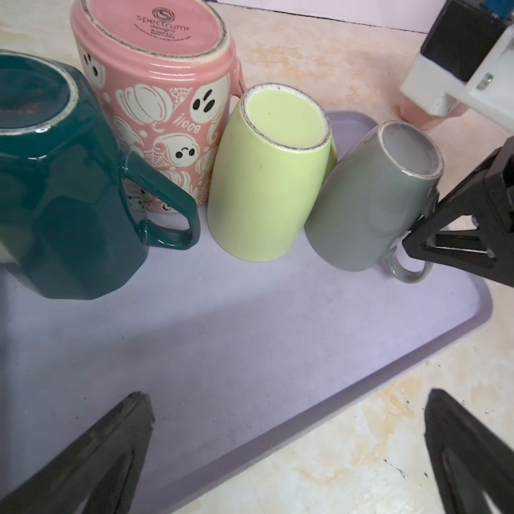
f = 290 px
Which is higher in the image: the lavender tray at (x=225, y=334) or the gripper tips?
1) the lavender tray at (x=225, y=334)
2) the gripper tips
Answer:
1
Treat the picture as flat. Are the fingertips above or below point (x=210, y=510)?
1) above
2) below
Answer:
1
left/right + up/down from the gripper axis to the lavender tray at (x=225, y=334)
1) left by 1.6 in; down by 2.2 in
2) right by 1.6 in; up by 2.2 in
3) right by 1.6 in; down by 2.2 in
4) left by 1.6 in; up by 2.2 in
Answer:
1
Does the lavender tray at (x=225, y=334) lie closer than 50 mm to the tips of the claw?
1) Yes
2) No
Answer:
2
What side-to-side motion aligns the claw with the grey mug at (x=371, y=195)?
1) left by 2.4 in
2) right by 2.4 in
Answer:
2
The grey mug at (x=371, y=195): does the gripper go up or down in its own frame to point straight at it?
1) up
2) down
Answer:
1
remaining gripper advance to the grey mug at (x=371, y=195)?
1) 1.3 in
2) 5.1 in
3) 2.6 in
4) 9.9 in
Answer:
2
